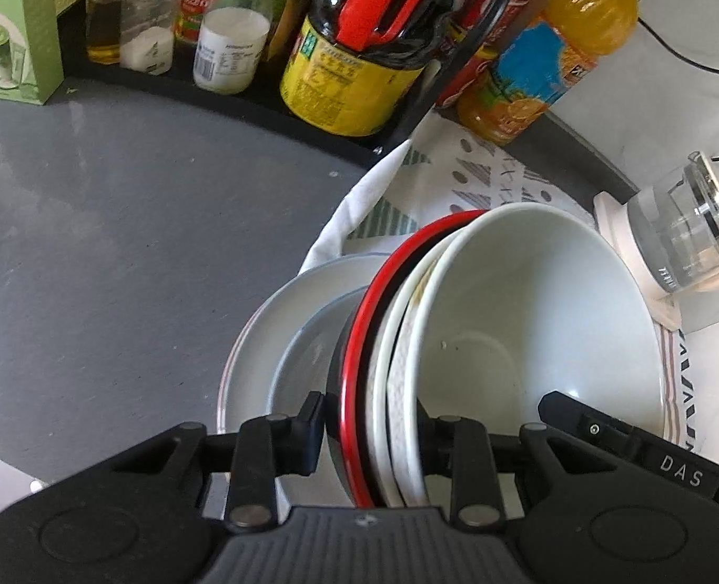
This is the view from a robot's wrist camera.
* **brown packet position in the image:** No brown packet in view.
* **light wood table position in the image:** Not found.
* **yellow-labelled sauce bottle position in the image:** (349,88)
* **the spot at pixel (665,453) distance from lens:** 11.1 cm.
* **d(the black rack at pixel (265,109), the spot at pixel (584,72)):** 30.3 cm.
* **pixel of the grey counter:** (107,230)
